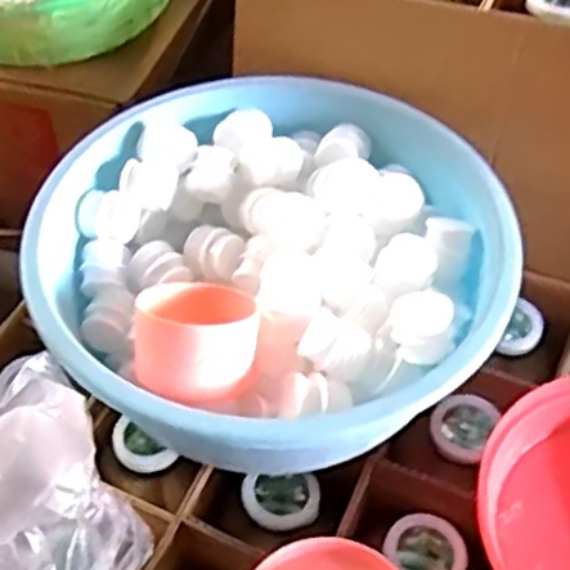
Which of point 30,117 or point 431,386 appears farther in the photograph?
point 30,117

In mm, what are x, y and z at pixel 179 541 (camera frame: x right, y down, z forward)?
(-81, 195, 672)

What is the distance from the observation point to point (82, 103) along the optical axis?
0.947 meters

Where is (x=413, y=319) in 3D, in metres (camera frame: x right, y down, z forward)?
(0.092, 0.024, 0.631)

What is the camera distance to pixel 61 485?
1.609 feet

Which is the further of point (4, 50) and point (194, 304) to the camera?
point (4, 50)

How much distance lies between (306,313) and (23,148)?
19.50 inches

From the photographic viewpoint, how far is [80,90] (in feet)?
3.088

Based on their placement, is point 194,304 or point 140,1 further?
point 140,1

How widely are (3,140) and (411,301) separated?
1.858ft

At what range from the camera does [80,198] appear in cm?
71.0

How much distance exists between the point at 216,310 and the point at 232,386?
0.074 m

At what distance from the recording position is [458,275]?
27.54 inches

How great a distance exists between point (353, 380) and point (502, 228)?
16.7 centimetres

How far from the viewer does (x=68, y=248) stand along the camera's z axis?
68.9 cm

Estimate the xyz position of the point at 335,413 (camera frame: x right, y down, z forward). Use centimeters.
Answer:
(3.3, 8.5, 58.6)

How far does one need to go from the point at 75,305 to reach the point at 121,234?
0.249 feet

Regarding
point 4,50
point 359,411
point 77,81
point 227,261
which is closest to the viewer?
point 359,411

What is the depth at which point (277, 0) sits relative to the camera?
30.58 inches

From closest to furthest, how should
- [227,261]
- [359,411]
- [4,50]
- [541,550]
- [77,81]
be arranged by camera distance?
[359,411]
[541,550]
[227,261]
[4,50]
[77,81]

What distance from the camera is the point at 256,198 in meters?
0.729

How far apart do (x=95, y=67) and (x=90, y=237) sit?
29.7 cm

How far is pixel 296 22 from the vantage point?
788 millimetres
